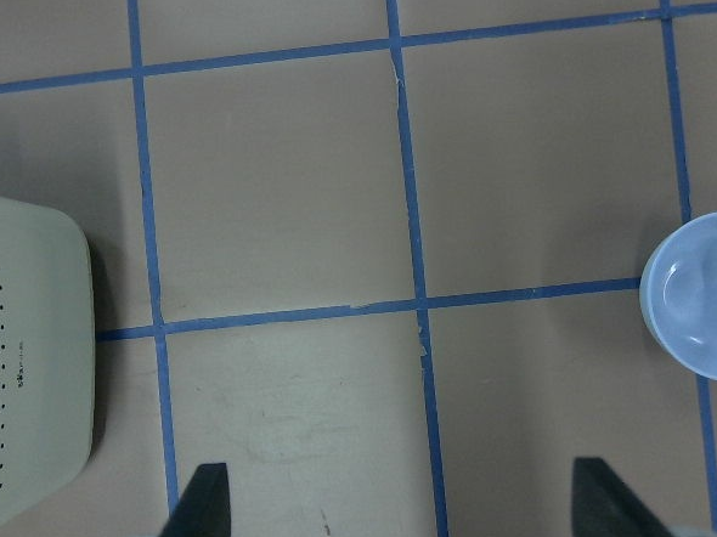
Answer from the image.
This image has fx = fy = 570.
Work out how far the spot at pixel (479, 434) is from the camera's viewpoint.
1) 0.245 m 2) 1.042 m 3) 0.505 m 4) 0.119 m
Answer:
3)
depth of the spot at pixel (157, 218)
1) 0.506 m 2) 1.017 m 3) 0.718 m 4) 1.442 m
Answer:
1)
What's the z-distance of the spot at pixel (365, 86) from the camera?
1) 0.495 m 2) 0.251 m
Answer:
1)
Given 0.68 m, is the spot at pixel (78, 86) nearer the camera than that?
1) Yes 2) No
Answer:
1)
What's the distance to the spot at pixel (125, 502) from the camera position?
1) 0.518 m 2) 0.250 m
Answer:
1)
